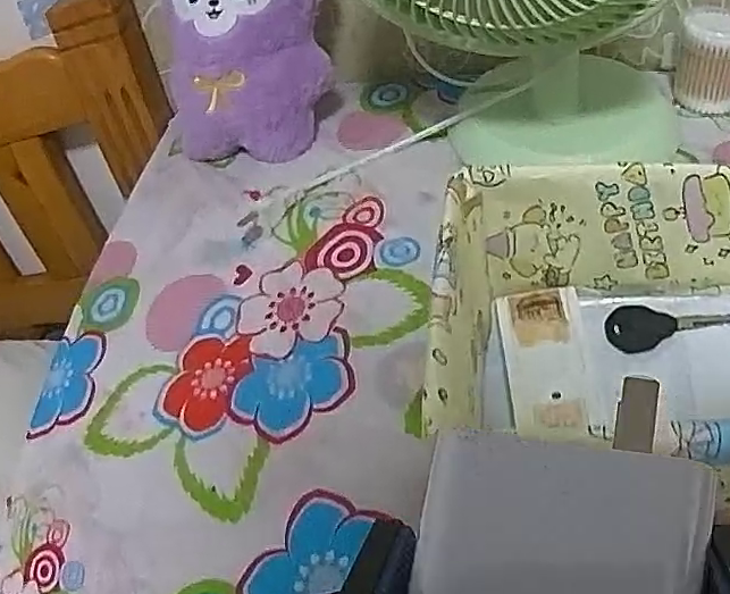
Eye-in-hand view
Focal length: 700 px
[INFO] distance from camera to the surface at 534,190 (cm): 33.2
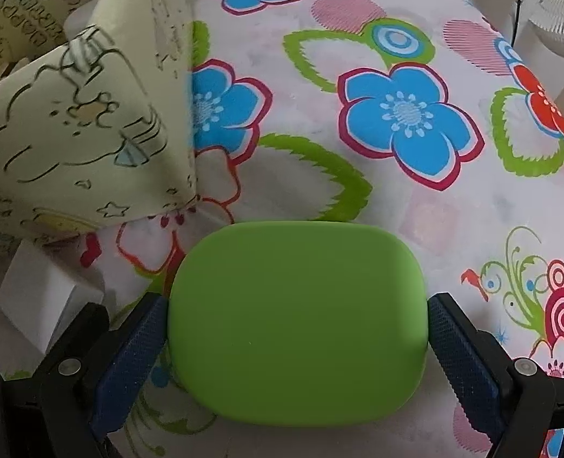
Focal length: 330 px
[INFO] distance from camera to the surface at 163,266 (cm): 14.3
